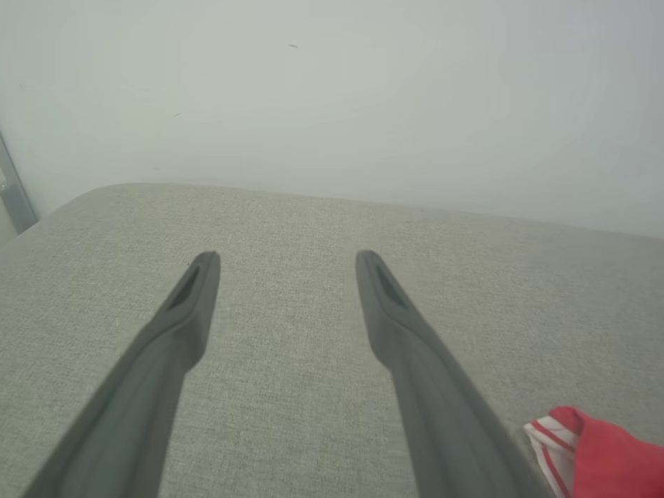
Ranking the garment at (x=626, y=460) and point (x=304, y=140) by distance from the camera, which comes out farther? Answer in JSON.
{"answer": "point (x=304, y=140)"}
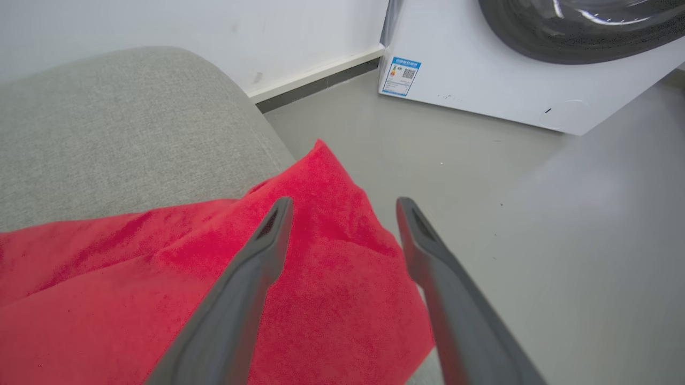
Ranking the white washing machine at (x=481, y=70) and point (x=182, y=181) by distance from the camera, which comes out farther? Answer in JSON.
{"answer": "white washing machine at (x=481, y=70)"}
